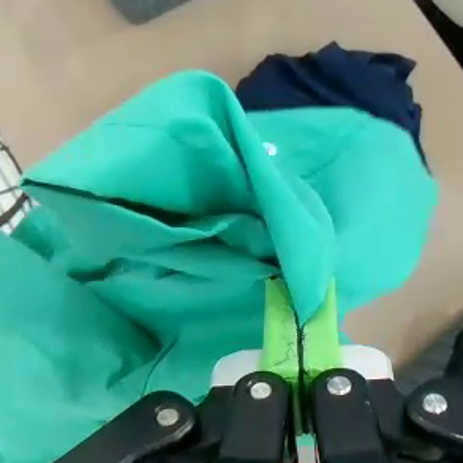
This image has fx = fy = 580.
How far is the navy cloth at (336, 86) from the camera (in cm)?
71.4
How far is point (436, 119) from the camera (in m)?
0.814
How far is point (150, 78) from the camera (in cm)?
71.7
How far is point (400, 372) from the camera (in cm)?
73.5
